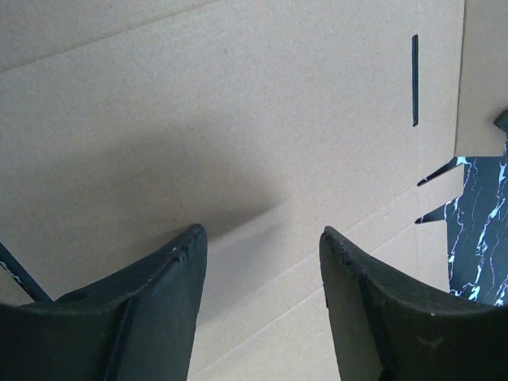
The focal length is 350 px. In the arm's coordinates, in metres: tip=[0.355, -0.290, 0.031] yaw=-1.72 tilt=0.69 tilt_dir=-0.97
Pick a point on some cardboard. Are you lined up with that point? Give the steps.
Cardboard: at (221, 119)
Where the gripper would land if it went straight down: (245, 217)
Offset right in the image ≈ -0.010 m
Offset up in the image ≈ 0.047 m
Image right, in the arm's axes = (cos(yaw), sin(yaw)) = (cos(-1.72), sin(-1.72)) = (-0.149, -0.989)
Image up, in the arm's axes = (-sin(yaw), cos(yaw)) = (0.989, -0.149)
Move = offset right × image right + offset up × image up = -0.010 × (-0.149, -0.989) + 0.047 × (0.989, -0.149) = (0.048, 0.003) m
Target = tip + move = (0.355, -0.290) + (0.048, 0.003) = (0.403, -0.287) m
Length of the move = √(0.048² + 0.003²) = 0.048 m
Lined up (within 0.02 m)? 0.048 ≥ 0.02, so no
